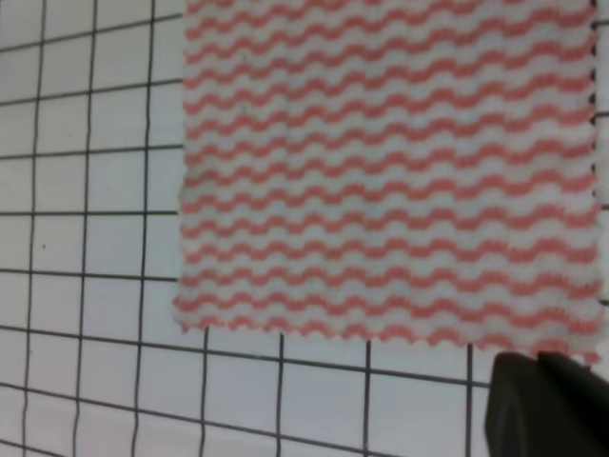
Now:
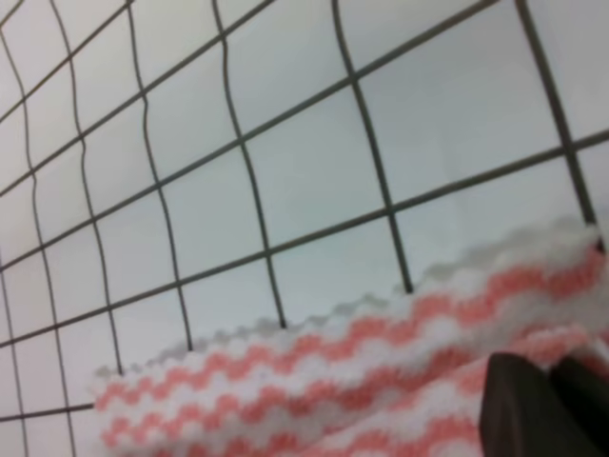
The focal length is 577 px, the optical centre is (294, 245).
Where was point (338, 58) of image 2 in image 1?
out of view
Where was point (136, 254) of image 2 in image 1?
out of view
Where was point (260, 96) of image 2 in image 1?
out of view
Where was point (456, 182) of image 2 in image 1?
out of view
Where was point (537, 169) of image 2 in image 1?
out of view
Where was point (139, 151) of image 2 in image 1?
out of view
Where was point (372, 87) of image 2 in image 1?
out of view
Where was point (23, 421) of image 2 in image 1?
[95, 37]
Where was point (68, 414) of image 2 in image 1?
[148, 27]
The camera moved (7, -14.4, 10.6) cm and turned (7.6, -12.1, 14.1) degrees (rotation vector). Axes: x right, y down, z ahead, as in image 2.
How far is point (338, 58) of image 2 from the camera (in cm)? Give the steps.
In image 1: out of view, so can't triangulate
Depth by eye ≈ 17.9 cm
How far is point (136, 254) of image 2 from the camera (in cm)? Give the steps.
In image 1: out of view, so can't triangulate
Depth by eye ≈ 23.4 cm
